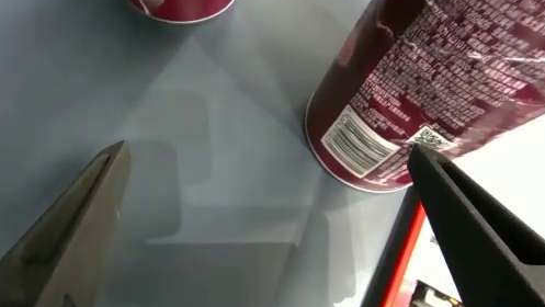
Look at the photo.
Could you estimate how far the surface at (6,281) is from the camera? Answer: ~65 mm
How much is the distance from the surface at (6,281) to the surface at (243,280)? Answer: ~89 mm
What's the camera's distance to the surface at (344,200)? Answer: ~161 mm
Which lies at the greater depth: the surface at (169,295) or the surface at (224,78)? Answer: The surface at (224,78)
